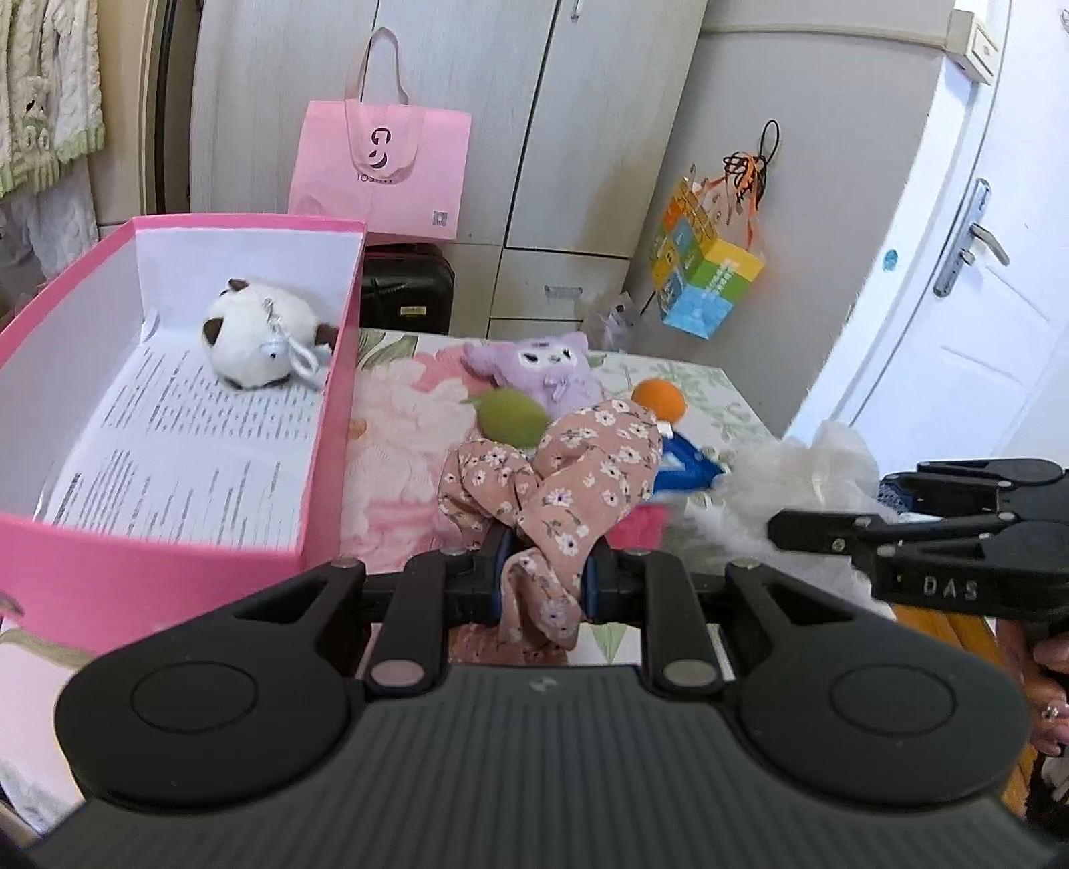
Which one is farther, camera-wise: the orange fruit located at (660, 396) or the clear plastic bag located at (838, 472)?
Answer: The orange fruit
